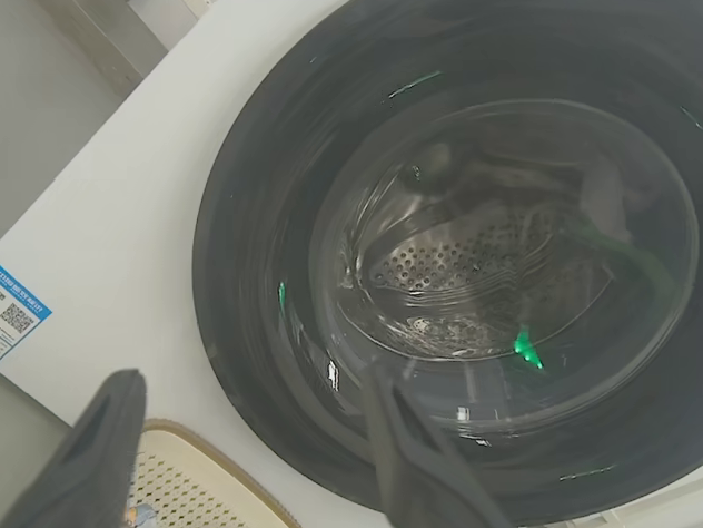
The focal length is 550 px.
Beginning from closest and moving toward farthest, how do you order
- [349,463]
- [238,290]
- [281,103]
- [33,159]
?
[281,103]
[238,290]
[349,463]
[33,159]

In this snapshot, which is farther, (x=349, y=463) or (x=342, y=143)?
(x=349, y=463)

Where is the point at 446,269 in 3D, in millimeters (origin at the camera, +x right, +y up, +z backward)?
(89, -7, -533)

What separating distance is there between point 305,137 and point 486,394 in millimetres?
316

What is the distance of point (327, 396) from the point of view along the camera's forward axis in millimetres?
501

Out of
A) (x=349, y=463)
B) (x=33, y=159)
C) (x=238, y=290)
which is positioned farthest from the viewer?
(x=33, y=159)

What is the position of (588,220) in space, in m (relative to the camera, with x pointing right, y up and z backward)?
(0.194, 0.034, -0.487)

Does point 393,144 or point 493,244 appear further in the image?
point 493,244

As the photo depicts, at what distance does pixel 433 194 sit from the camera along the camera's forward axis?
0.491 meters

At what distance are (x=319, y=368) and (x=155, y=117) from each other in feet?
0.833

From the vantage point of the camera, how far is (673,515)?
1.919 meters

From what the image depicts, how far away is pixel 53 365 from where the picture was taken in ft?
1.700

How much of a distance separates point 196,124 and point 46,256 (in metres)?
0.189

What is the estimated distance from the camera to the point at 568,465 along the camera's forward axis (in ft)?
1.721

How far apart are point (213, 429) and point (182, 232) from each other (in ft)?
0.743

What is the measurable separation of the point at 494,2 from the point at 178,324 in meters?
0.352

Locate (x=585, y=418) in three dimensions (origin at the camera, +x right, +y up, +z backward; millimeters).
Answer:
(213, -142, -520)

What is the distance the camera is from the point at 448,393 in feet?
1.832

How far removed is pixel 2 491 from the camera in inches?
18.66

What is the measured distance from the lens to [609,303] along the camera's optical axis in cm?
51.2

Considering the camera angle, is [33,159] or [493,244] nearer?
[493,244]

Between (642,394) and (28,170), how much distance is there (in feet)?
2.738

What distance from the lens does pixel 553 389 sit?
53.7 centimetres
